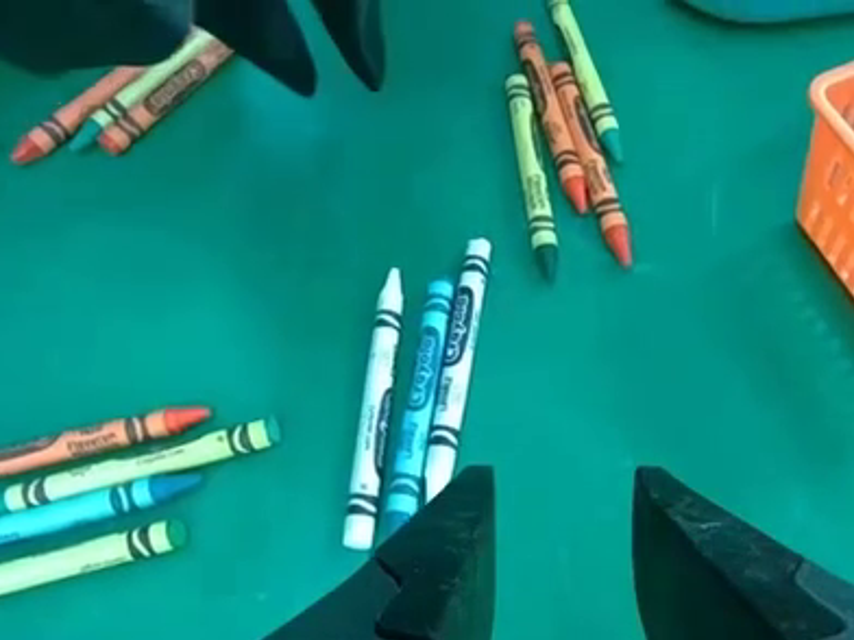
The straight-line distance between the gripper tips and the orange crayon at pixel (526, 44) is 22.5 cm.
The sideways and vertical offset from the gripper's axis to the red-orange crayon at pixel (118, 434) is 12.9 cm left and 3.3 cm down.
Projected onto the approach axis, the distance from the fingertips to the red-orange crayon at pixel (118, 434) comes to 9.8 cm.
